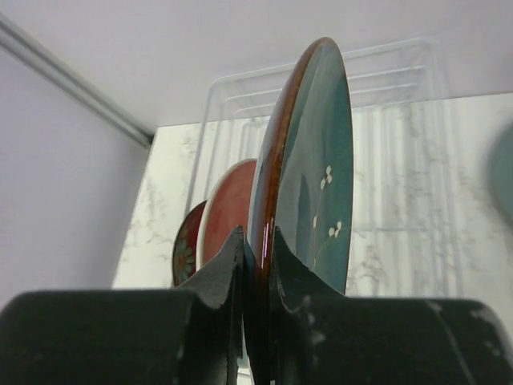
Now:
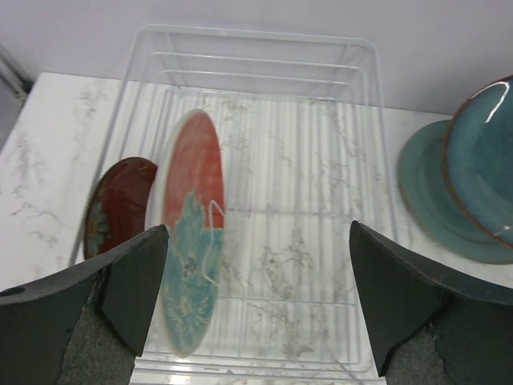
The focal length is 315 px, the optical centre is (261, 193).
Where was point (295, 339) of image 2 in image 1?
hidden
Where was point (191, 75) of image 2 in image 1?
[263, 108]
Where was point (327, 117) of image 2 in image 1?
[401, 121]
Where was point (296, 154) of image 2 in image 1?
[367, 167]
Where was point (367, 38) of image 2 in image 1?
[424, 37]
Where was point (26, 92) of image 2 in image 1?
[150, 144]
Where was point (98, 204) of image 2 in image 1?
[184, 243]
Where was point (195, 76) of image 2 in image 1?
[266, 108]
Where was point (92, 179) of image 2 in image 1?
hidden
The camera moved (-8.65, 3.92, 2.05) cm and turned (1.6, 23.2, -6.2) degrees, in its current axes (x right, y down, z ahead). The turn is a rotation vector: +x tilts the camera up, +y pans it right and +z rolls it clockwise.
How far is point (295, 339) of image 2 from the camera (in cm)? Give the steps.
Same point in image 1: hidden, so can't triangulate
Depth by eye ≈ 36.6 cm
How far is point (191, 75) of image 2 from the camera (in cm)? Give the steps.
Same point in image 1: (263, 108)
Lens distortion: small
With the camera's turn undone = (263, 108) rotated by (-1.6, -23.2, 6.2) degrees = (139, 105)
Shift in x = 139 − 191 = -52 px
Pixels from centre = 139 − 261 = -122 px
Depth = (focal length × move right − pixels from centre × move ahead) ÷ shift = (315 × (-8.65) − (-122) × 2.05) ÷ (-52) = (-2724.75 − (-250.1)) ÷ (-52) = -2474.65 ÷ (-52) = 47.6 cm
